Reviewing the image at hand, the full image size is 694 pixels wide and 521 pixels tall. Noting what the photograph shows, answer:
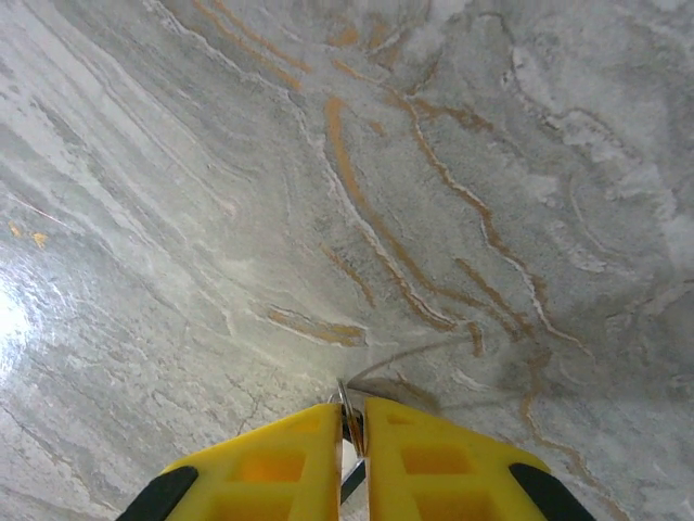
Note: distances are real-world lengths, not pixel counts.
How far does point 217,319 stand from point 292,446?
44mm

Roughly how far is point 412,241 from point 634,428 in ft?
0.204

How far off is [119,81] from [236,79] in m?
0.027

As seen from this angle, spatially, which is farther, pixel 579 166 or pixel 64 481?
pixel 64 481

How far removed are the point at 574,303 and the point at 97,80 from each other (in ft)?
0.356

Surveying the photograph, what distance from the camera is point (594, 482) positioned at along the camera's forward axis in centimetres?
9.6

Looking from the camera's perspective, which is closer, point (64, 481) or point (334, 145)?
point (334, 145)

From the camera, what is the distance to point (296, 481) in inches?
2.44

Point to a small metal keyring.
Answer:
(347, 405)

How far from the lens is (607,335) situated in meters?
0.083

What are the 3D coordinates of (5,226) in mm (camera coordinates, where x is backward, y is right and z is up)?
(-111, -91, 9)

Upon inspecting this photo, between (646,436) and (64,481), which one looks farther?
(64,481)

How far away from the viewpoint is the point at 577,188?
75 millimetres

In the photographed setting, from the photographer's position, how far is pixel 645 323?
0.264ft

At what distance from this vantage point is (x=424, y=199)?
0.082m

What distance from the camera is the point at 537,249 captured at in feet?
0.263

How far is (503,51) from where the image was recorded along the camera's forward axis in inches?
2.75

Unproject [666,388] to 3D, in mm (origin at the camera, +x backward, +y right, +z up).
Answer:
(-84, 64, -26)
